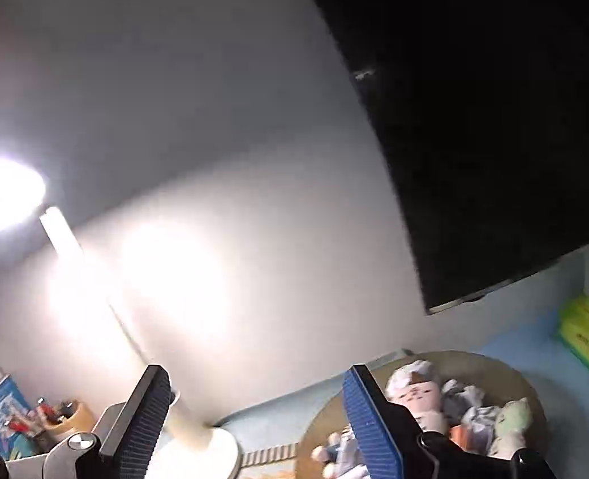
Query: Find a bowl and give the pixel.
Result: 504,379
